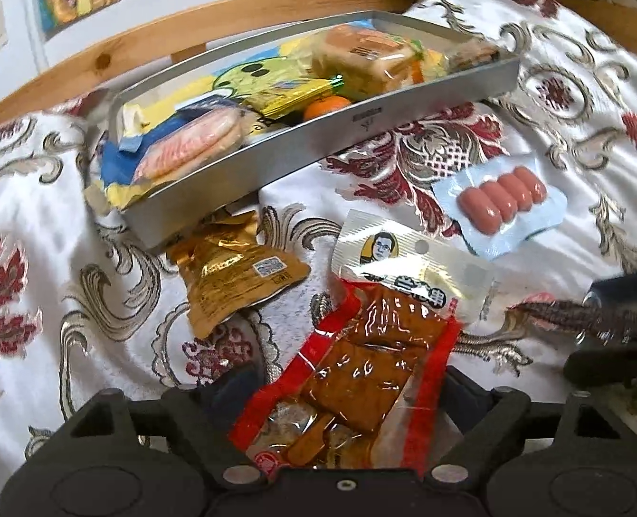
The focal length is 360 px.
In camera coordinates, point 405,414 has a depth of 12.9cm.
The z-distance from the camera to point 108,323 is 16.2cm.
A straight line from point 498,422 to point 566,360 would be 8.7cm long.
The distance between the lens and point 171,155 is 19.5cm.
